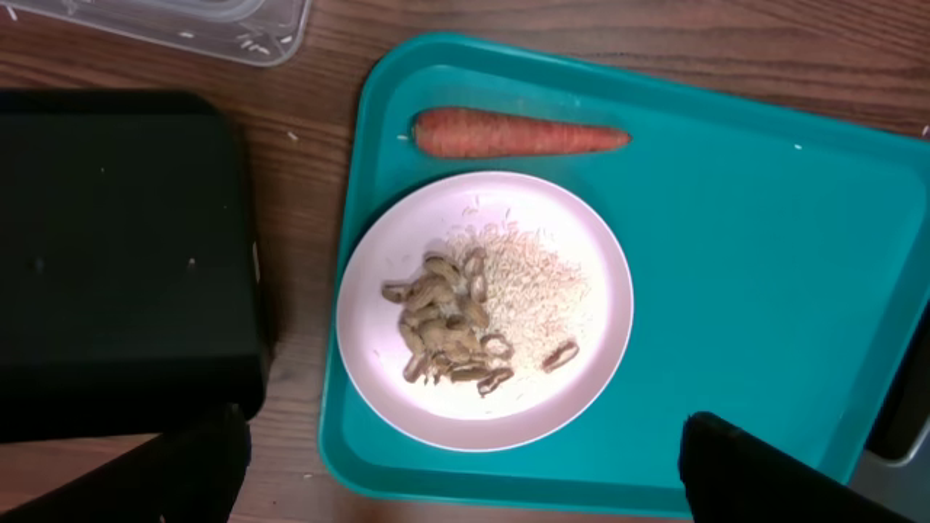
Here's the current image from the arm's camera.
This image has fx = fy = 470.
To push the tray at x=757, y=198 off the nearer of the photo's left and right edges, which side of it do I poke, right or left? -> left
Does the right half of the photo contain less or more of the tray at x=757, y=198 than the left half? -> more
